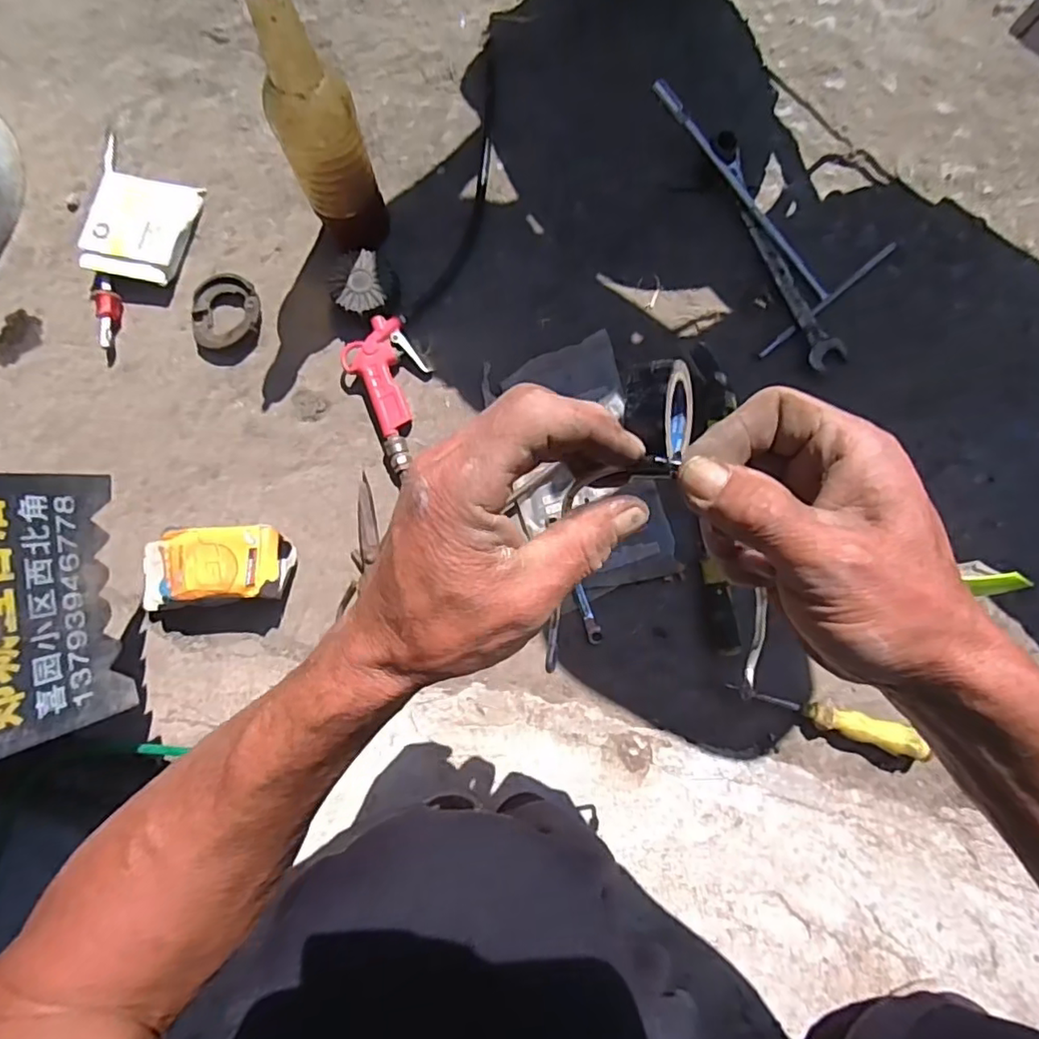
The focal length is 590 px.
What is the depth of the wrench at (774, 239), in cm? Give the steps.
Opposite edges: (652, 84), (891, 253)
Actual size across the line of sight ≈ 30.5 cm
Size in pixels = √((891 − 652)² + (253 − 84)²) = 293 px
Depth = focal length × actual size ÷ size in pixels = 590 × 30.5 ÷ 293 = 61.4 cm
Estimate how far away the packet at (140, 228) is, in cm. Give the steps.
Opposite edges: (85, 218), (188, 241)
Actual size across the line of sight ≈ 12.2 cm
Size in pixels = √((188 − 85)² + (241 − 218)²) = 106 px
Depth = focal length × actual size ÷ size in pixels = 590 × 12.2 ÷ 106 = 67.9 cm
